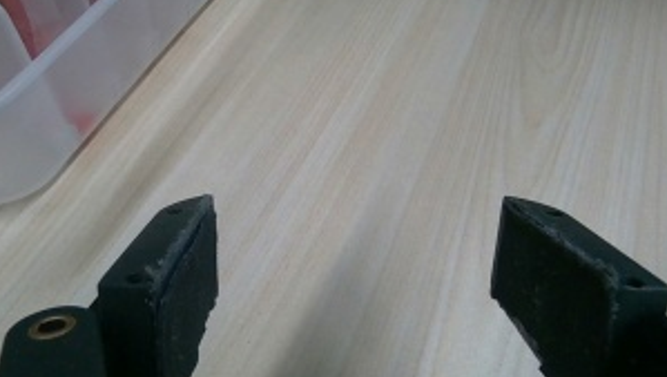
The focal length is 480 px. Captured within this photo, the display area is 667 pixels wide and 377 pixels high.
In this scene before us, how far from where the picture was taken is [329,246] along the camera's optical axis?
165 millimetres

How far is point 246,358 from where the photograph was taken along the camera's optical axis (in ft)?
0.463

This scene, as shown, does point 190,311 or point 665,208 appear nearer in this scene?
point 190,311

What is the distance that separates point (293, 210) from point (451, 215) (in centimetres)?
5.8

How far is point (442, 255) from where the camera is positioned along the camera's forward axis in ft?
0.559

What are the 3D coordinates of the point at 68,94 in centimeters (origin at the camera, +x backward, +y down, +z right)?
(-14.2, -2.8, -8.0)

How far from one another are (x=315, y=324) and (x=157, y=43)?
0.122 metres

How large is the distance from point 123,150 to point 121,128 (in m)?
0.011

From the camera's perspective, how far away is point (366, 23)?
230 mm

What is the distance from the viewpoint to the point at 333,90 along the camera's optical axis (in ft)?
0.670

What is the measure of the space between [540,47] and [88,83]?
0.203 metres

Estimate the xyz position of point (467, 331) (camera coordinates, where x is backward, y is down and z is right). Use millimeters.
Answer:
(-157, 46, 43)

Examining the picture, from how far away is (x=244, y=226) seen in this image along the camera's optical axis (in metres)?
0.164

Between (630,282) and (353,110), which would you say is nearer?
(630,282)

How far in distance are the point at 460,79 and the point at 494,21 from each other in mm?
50

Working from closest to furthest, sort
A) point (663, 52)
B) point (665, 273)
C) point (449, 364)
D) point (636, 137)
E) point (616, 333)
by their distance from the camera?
point (616, 333)
point (449, 364)
point (665, 273)
point (636, 137)
point (663, 52)

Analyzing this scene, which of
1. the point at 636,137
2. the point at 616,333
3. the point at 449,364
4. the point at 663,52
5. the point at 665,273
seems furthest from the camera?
the point at 663,52

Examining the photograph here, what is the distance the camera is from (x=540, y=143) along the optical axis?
0.676 feet

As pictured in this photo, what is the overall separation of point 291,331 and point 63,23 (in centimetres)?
11.5

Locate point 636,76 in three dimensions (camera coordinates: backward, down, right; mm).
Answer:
(-240, -54, 147)

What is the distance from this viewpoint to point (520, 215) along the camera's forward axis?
0.095 m

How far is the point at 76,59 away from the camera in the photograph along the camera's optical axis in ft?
0.449

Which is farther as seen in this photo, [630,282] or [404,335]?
[404,335]
